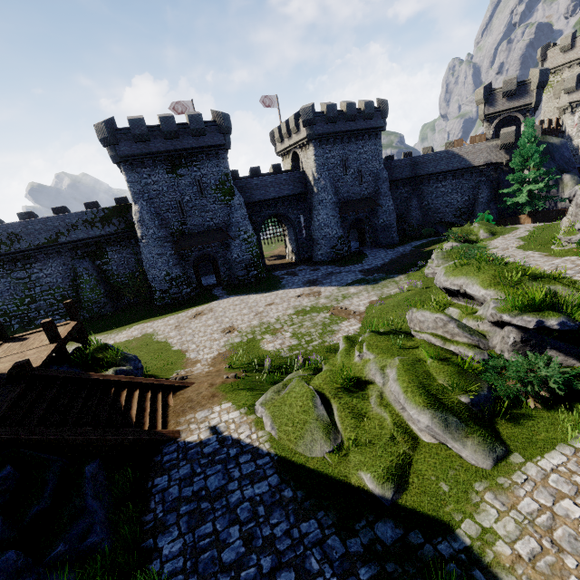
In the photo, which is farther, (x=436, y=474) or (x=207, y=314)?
(x=207, y=314)

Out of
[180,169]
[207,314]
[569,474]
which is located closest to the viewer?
[569,474]

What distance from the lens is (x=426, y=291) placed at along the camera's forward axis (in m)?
19.3

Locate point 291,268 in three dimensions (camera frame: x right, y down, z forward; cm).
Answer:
(17, -261, 3553)

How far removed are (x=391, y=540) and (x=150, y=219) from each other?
2962 centimetres

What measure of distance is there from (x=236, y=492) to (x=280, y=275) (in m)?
27.1

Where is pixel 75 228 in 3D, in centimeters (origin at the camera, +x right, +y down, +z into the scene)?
(-2094, -598, 2833)

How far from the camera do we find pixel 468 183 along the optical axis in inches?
1476

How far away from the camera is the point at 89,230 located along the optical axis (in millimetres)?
28797

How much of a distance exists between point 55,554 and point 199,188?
29.0 meters

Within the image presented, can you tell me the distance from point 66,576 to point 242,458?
366cm

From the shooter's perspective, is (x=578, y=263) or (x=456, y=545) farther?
(x=578, y=263)

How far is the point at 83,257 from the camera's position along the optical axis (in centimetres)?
2955

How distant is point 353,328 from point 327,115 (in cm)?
2604

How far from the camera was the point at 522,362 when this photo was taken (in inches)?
291

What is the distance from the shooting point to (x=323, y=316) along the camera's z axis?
19.6m

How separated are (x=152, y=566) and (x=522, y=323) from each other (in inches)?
392

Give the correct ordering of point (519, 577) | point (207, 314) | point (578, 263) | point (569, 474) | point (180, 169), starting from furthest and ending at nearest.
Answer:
point (180, 169), point (207, 314), point (578, 263), point (569, 474), point (519, 577)

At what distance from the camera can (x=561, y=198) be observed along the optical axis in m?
29.4

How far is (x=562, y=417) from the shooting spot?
6383 millimetres

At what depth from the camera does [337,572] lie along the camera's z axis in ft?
16.3

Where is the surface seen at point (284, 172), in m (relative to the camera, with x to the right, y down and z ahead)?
(-0.79, -15.77, 38.97)

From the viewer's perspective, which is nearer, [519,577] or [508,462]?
[519,577]
